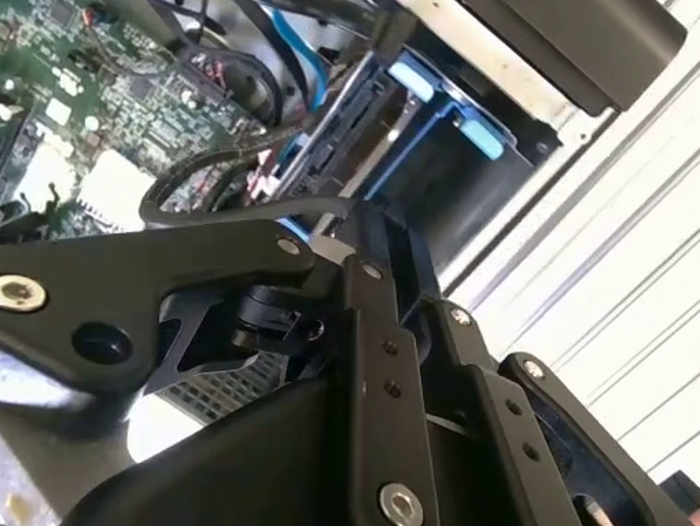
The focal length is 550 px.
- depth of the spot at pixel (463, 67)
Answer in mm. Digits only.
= 173
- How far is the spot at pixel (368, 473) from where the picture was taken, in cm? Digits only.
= 6.9
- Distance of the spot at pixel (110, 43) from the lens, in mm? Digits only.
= 321
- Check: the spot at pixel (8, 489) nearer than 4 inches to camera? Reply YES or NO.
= YES
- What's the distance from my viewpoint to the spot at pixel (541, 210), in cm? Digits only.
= 35.1
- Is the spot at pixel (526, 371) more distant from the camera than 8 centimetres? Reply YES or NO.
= YES
